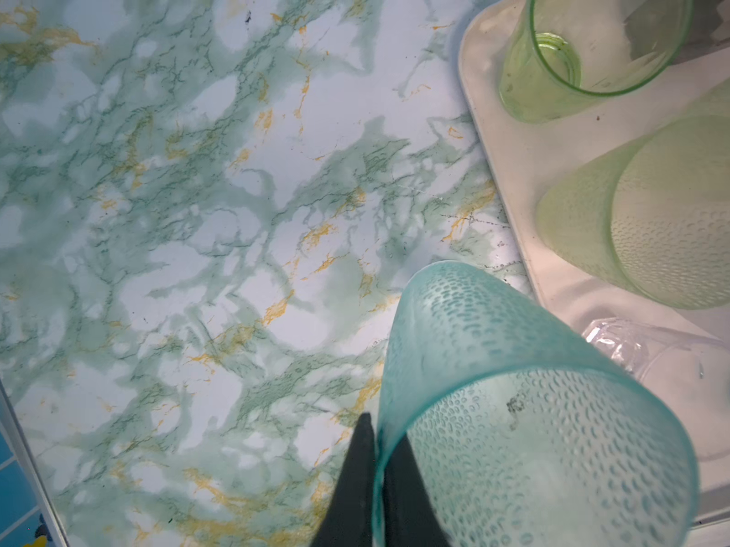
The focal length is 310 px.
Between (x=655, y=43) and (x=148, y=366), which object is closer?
(x=655, y=43)

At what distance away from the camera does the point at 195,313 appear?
0.27m

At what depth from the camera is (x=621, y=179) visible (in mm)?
124

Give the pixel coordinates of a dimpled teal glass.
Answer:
[513, 402]

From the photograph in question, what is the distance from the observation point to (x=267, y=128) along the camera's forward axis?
9.35 inches

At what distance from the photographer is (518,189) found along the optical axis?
0.22 meters

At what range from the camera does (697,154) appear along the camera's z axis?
0.12 metres

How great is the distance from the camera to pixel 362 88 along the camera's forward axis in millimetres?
225

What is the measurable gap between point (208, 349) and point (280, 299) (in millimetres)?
77

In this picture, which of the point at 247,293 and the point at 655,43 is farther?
the point at 247,293

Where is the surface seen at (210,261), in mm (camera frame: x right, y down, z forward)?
(-127, -10, 259)

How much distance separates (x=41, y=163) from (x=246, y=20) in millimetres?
205

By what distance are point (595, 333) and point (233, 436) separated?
12.10 inches

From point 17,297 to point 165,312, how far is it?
0.14m

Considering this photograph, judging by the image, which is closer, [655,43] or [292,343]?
[655,43]

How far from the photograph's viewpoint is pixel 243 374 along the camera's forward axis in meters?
0.27

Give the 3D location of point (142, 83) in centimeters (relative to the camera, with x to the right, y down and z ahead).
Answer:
(-17.7, -14.2, 24.3)

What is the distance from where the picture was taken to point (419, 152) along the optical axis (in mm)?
227
